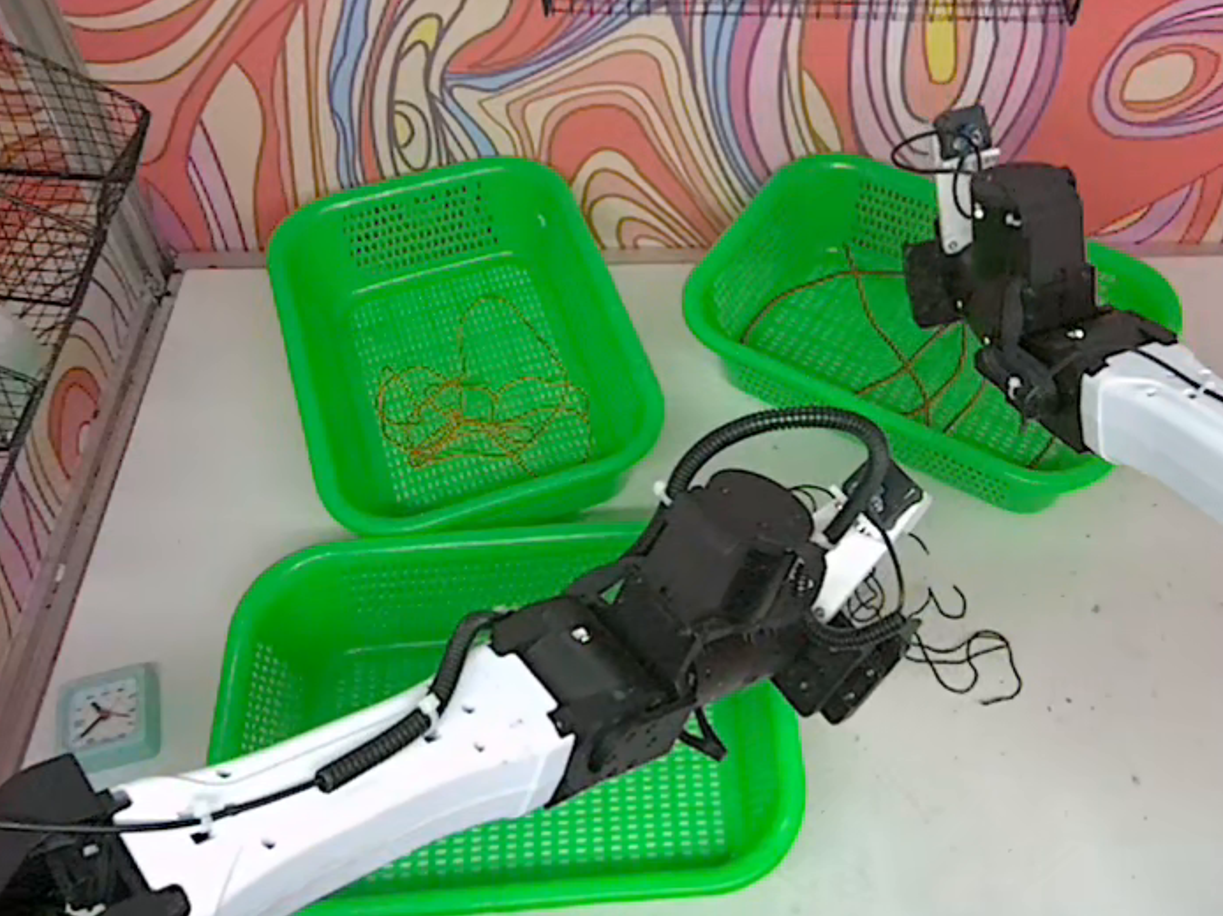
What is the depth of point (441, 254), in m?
1.21
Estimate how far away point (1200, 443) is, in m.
0.64
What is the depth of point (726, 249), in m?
1.13
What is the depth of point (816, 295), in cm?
120.8
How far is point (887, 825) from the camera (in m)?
0.89
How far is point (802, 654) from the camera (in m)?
0.71
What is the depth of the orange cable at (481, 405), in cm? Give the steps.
Opposite edges: (410, 457), (552, 353)
Physical size ~ 15.6 cm
Apparent size = sqrt((552 - 410)**2 + (457 - 353)**2) = 176 px
Focal length ~ 1290 px
Depth = focal length * physical size / apparent size = 1290 * 15.6 / 176 = 114.3 cm
